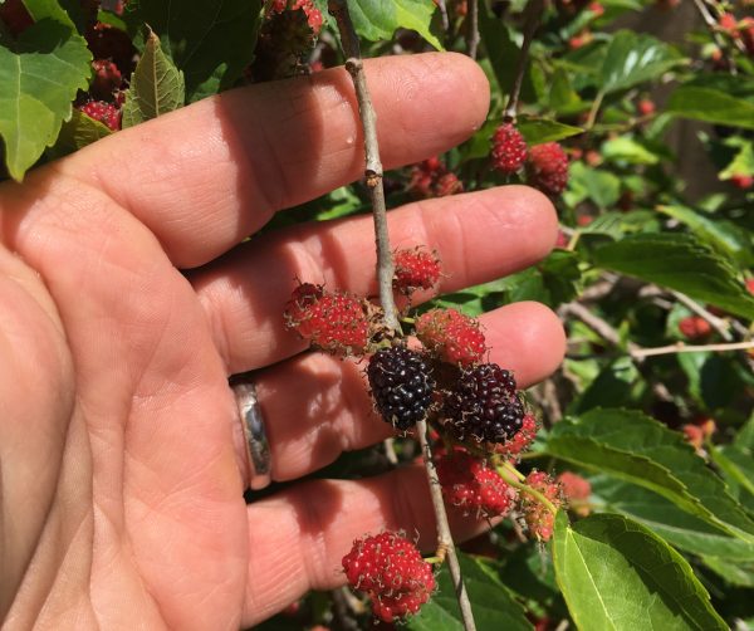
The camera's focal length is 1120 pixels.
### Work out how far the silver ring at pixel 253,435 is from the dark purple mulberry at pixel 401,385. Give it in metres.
It comes to 0.056 m.

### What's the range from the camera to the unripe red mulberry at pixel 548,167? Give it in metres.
0.242 m from the camera.

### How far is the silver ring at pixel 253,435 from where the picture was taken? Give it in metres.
It's roughly 0.239 m from the lens.

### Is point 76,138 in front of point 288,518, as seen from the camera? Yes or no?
Yes.

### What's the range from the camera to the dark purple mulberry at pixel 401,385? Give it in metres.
I'd estimate 0.194 m.

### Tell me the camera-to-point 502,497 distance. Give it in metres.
That's 0.212 m.

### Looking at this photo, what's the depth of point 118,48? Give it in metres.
I'd estimate 0.216 m.

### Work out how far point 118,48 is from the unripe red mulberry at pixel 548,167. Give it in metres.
Around 0.093 m, point to point.

